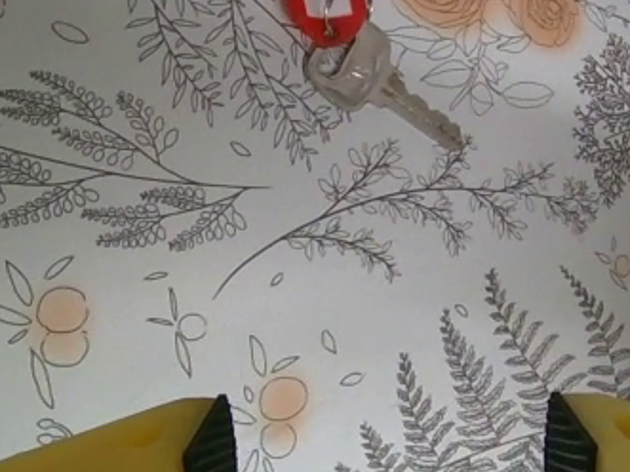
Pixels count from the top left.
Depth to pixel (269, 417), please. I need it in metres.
Roughly 0.191 m.

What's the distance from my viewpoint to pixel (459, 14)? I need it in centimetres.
It's roughly 21.3 cm from the lens.

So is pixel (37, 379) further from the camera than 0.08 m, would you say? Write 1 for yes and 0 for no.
1

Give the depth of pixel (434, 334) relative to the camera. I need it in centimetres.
About 21.1 cm from the camera.

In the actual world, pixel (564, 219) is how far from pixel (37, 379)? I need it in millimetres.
Looks like 157 mm.

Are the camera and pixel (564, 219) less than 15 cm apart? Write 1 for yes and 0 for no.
0

